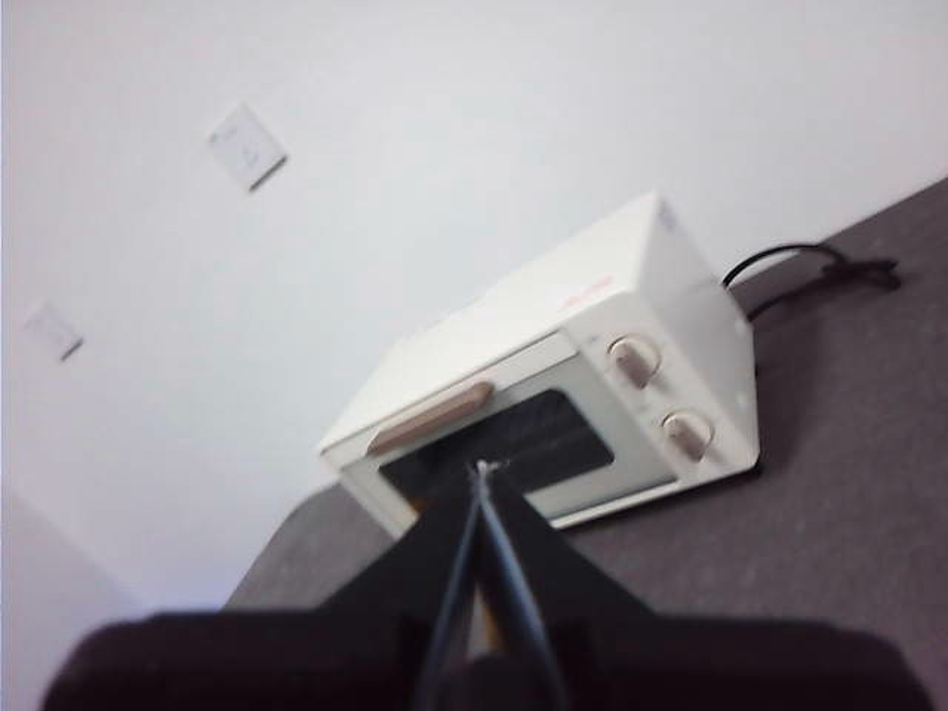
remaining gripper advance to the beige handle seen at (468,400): 358 mm.
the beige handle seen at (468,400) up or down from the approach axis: Down.
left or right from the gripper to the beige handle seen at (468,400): Left.
